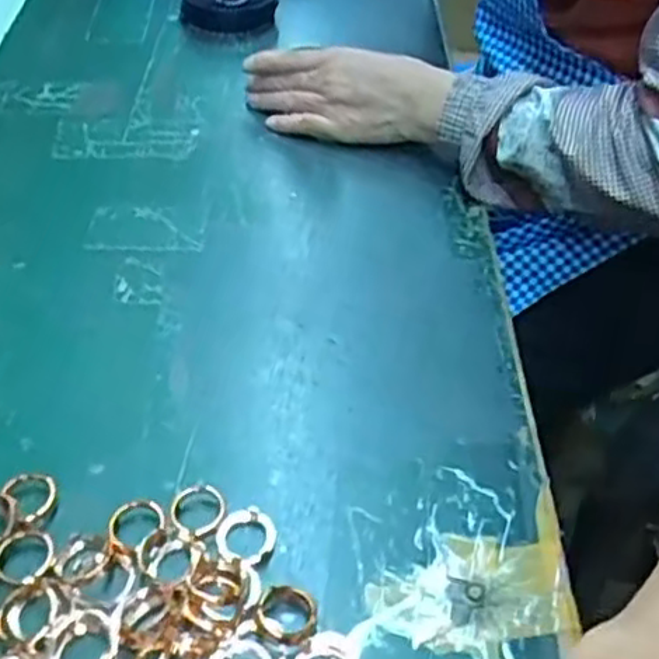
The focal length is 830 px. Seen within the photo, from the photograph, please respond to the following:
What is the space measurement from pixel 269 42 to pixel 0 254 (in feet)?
1.08

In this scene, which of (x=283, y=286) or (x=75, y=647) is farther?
(x=283, y=286)

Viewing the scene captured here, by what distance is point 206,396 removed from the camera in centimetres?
48.1

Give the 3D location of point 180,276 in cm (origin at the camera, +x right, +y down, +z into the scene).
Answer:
(-9.5, -3.4, 53.8)

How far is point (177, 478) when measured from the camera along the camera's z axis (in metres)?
0.44

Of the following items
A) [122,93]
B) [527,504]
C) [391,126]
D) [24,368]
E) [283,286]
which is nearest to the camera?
[527,504]

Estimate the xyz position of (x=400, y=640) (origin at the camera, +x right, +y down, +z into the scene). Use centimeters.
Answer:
(3.3, 14.3, 38.7)

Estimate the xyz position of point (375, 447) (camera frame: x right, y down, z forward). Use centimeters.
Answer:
(2.5, 6.5, 45.7)

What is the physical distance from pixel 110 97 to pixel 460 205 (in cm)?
30.2

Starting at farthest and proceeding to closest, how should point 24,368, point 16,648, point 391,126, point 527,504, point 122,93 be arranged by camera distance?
point 122,93 → point 391,126 → point 24,368 → point 527,504 → point 16,648

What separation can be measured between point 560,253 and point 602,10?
0.618 ft

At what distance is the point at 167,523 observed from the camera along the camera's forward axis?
0.42 metres

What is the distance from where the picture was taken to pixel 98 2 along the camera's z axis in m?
0.81

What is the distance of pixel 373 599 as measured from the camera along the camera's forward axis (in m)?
0.40

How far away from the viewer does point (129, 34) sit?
0.77m

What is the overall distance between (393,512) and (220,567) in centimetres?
9.0

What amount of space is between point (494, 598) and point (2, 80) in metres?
0.56

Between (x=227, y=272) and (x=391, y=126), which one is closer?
(x=227, y=272)

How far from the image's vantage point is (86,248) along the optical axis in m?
0.56

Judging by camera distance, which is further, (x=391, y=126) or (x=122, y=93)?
(x=122, y=93)

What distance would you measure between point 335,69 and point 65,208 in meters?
0.23

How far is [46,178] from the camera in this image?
61.8 centimetres

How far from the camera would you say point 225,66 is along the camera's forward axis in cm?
72.0
